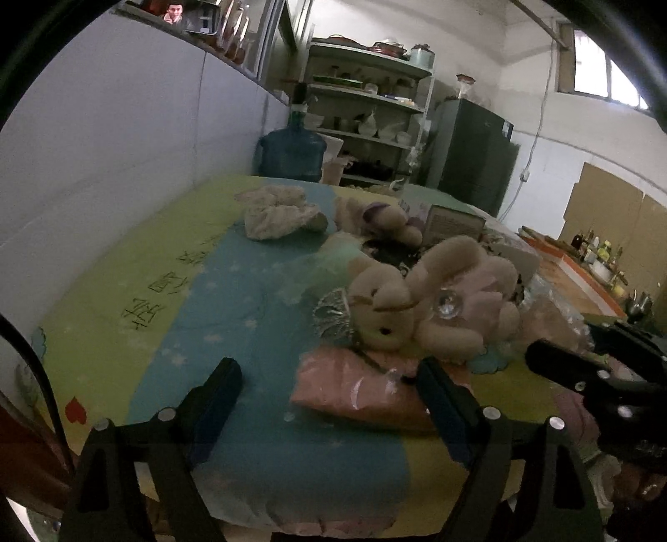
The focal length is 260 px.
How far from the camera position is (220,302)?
0.155 metres

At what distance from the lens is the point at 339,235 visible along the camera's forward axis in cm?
18.2

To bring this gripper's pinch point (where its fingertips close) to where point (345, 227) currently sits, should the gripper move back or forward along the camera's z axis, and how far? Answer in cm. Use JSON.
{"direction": "forward", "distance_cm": 8.4}

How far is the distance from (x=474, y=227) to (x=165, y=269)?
27.5cm

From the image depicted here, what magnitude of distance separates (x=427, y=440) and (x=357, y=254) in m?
0.112

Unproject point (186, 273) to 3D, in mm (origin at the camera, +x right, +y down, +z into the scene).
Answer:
(-111, -14, 173)

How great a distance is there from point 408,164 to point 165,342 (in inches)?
81.65

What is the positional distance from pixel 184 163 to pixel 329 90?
5.607 ft

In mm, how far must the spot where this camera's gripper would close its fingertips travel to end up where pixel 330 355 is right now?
15

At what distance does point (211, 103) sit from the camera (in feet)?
1.145

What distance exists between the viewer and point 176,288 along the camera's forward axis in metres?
0.157

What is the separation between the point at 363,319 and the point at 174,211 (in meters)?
0.289

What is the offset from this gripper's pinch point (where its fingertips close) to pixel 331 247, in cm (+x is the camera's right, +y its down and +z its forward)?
(0.0, -6.3, 3.5)

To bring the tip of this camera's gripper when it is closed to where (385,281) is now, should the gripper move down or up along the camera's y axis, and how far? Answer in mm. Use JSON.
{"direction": "up", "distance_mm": 39}

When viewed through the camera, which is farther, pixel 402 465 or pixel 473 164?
pixel 473 164

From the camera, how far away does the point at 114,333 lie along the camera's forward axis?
0.112m

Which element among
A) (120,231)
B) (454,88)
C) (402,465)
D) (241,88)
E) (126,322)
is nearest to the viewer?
(402,465)

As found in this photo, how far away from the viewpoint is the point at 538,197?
140.2 cm

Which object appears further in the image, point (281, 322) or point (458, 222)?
point (458, 222)

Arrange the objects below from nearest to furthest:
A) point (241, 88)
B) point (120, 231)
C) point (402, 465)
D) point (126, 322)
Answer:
1. point (402, 465)
2. point (126, 322)
3. point (120, 231)
4. point (241, 88)

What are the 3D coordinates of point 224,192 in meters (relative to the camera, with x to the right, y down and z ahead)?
(-0.166, -0.154, 0.353)

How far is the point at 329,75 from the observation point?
1554mm

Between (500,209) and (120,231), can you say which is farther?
(500,209)

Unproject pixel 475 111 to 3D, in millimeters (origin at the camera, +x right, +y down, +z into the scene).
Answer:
(1076, -1335, 1326)

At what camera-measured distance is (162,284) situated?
15.7 centimetres

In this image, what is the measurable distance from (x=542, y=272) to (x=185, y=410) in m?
0.482

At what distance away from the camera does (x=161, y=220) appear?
0.806ft
